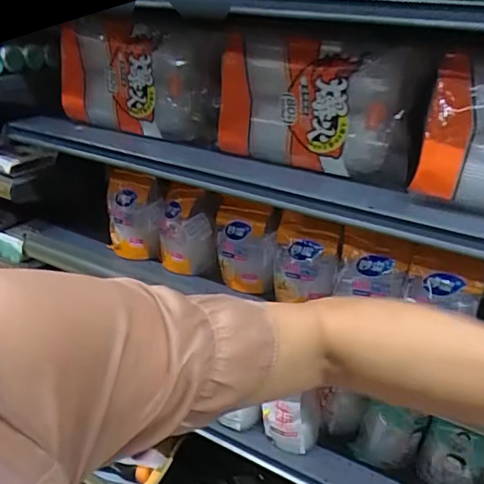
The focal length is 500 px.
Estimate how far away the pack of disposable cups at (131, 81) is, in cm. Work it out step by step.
Opposite edges: (60, 81), (219, 81)
True span ~ 35.8 cm
Span in pixels = 219 - 60 = 159 px
Depth = focal length * true span / span in pixels = 500 * 35.8 / 159 = 112.6 cm
